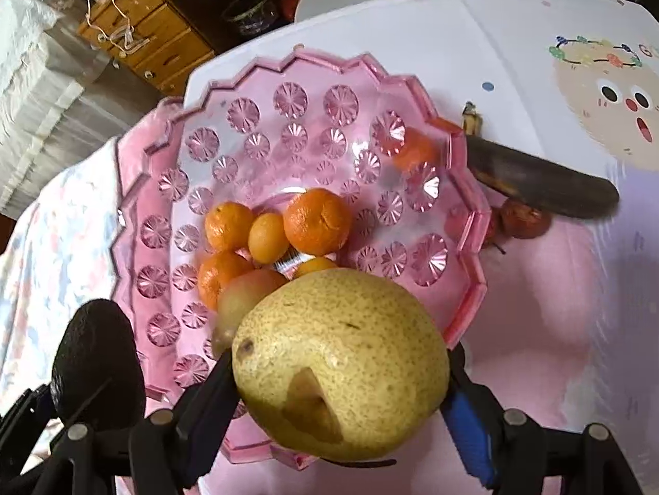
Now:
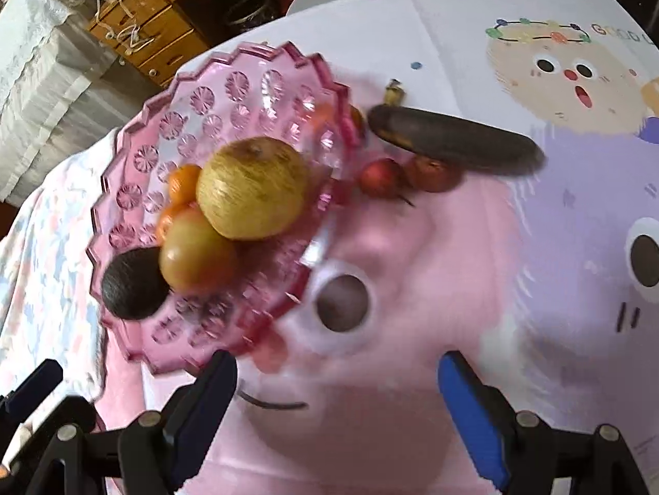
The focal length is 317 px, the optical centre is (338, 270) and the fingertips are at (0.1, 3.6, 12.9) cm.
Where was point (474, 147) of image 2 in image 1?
[568, 194]
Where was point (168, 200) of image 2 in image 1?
[206, 240]
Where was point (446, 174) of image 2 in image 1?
[541, 221]
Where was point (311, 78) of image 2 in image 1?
[405, 105]
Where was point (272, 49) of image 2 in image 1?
[342, 60]
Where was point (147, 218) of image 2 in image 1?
[180, 256]
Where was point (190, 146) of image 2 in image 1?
[228, 170]
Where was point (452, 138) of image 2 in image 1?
[550, 185]
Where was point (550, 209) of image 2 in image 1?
[623, 252]
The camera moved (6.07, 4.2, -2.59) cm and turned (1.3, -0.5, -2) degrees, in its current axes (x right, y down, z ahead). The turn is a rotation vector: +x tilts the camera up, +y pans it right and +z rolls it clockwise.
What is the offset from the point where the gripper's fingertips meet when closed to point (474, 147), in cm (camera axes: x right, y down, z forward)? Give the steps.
In image 1: (568, 194)
Lens distortion: too large to triangulate
Estimated depth: about 17.5 cm
Right of the camera: about 8.5 cm
Down from the camera: about -7.7 cm
Offset = (right, down, depth) - fingertips = (8.5, -7.7, 17.5) - (0.1, 3.6, 12.9) = (8.4, -11.3, 4.6) cm
Would closing now pinch that exact spot? no
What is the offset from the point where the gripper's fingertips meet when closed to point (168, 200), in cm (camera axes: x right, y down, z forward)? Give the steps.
In image 1: (206, 240)
Lens distortion: too large to triangulate
Estimated depth: about 28.1 cm
Right of the camera: about -17.2 cm
Down from the camera: about -7.0 cm
Offset = (right, down, depth) - fingertips = (-17.2, -7.0, 28.1) - (0.1, 3.6, 12.9) = (-17.3, -10.6, 15.2) cm
Would closing now pinch that exact spot? no
